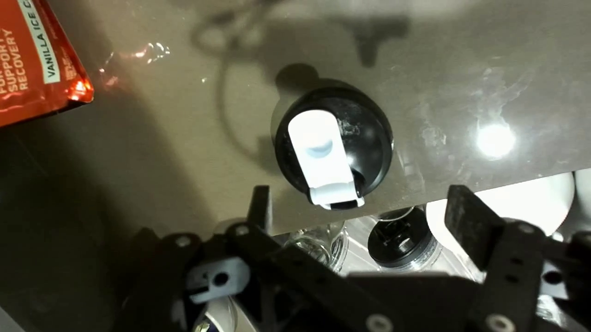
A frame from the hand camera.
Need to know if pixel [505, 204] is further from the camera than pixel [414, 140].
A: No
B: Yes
B
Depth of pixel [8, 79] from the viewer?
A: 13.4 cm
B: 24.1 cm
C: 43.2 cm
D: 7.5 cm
B
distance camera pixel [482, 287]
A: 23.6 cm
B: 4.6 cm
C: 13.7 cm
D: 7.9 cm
D
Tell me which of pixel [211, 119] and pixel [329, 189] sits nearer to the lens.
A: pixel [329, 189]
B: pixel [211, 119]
A
